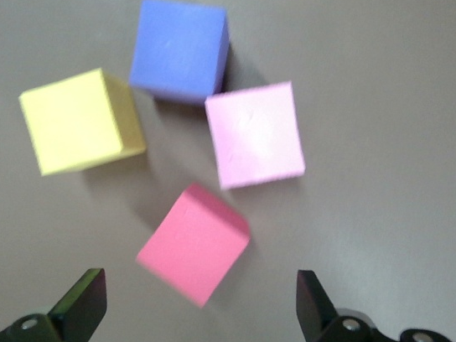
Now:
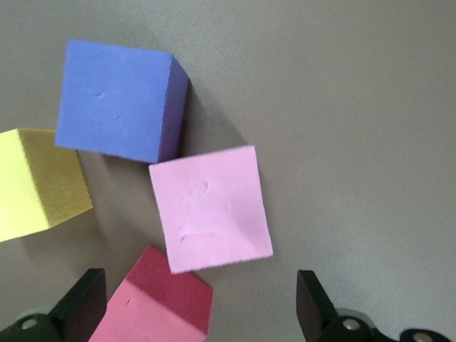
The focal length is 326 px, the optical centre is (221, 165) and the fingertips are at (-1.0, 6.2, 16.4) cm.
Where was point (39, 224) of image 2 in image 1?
[115, 147]
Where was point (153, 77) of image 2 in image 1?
[210, 28]
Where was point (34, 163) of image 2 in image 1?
[111, 99]
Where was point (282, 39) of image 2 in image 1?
[308, 8]
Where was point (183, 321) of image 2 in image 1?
[229, 228]
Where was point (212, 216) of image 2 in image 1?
[255, 140]
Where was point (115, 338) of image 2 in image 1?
[173, 242]
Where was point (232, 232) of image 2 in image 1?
[271, 153]
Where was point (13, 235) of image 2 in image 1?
[93, 157]
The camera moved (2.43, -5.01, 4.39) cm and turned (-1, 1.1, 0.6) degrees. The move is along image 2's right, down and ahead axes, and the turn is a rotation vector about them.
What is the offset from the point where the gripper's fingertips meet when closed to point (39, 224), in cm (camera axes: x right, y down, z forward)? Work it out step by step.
Same point in image 1: (115, 147)
Lens distortion: small
Corrected for the turn = (115, 147) rotated by (1, -1.1, -0.6) degrees = (108, 142)
Parallax in y = 142 - 224 = -82 px
Pixels from centre = 142 - 165 = -23 px
Depth = (focal length * move down - pixels from centre * move ahead) / parallax = (326 * (-5.01) - (-23) * 4.39) / (-82) = (-1633.26 - (-100.97)) / (-82) = -1532.29 / (-82) = 18.7 cm
Right of the camera = (x - centre x) * depth / focal length = (39 - 221) * 18.7 / 326 = -10.4 cm
Down from the camera = (y - centre y) * depth / focal length = (224 - 165) * 18.7 / 326 = 3.4 cm
Offset = (right, down, depth) - fingertips = (-10.4, 3.4, 18.7) - (-1.0, 6.2, 16.4) = (-9.4, -2.8, 2.3) cm
Between the fingers? no
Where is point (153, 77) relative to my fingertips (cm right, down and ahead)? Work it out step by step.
Same point in image 1: (210, 28)
Lens distortion: small
Corrected for the turn = (210, 28) rotated by (1, -1.1, -0.6) degrees = (202, 21)
Parallax in y = 21 - 77 = -56 px
Pixels from centre = 21 - 165 = -144 px
Depth = (focal length * move down - pixels from centre * move ahead) / parallax = (326 * (-5.01) - (-144) * 4.39) / (-56) = (-1633.26 - (-632.16)) / (-56) = -1001.1 / (-56) = 17.9 cm
Right of the camera = (x - centre x) * depth / focal length = (153 - 221) * 17.9 / 326 = -3.7 cm
Down from the camera = (y - centre y) * depth / focal length = (77 - 165) * 17.9 / 326 = -4.8 cm
Offset = (right, down, depth) - fingertips = (-3.7, -4.8, 17.9) - (-1.0, 6.2, 16.4) = (-2.7, -11.0, 1.5) cm
Between the fingers? no
